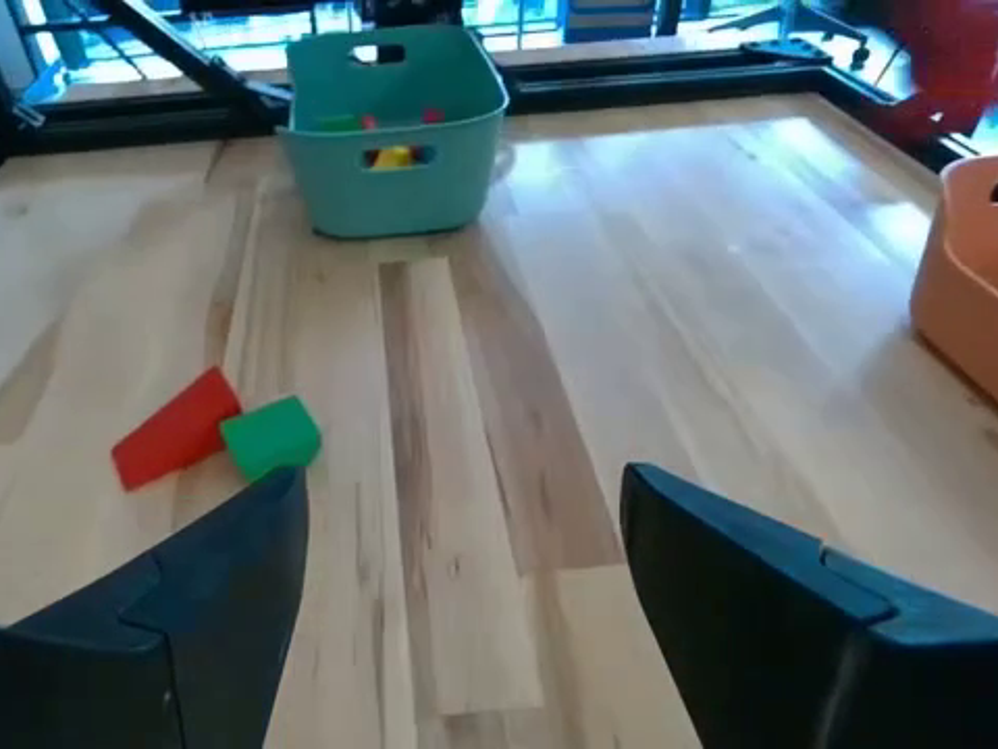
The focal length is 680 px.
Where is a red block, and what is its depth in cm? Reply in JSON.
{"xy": [175, 440], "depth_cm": 31.1}
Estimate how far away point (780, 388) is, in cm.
33.6
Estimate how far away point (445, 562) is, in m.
0.271
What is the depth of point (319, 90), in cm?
54.5
